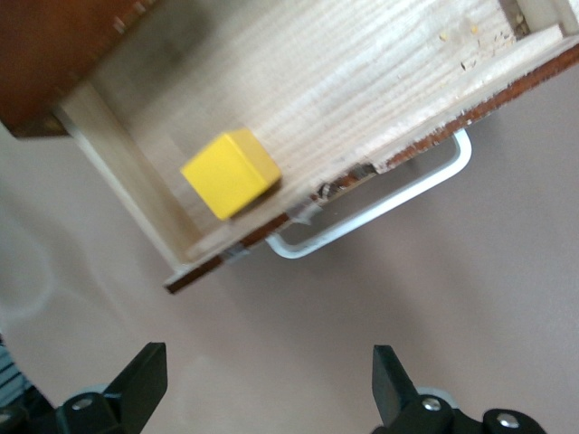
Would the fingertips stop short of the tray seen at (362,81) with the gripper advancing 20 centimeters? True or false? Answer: False.
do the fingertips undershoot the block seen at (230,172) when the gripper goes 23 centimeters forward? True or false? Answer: False.
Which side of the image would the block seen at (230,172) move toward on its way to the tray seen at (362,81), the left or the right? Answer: Right.
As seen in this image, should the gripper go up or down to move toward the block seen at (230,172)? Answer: Up.
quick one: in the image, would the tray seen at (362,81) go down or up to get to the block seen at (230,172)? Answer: Down.
